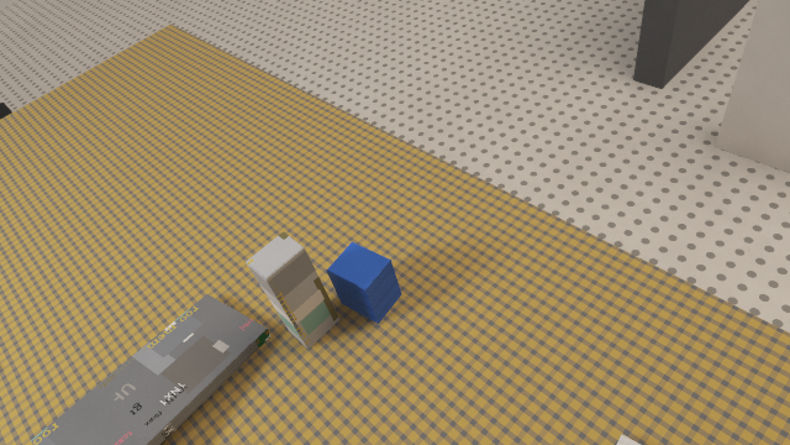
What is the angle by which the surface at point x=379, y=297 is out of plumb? about 0 deg
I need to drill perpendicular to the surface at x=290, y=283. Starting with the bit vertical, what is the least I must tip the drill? about 90 deg
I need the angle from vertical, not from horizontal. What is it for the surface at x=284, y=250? about 90 deg
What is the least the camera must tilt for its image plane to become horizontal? about 44 deg
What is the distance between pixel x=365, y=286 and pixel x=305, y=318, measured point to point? about 2.0 inches
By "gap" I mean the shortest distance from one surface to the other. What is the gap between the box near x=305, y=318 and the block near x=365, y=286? about 0.4 inches
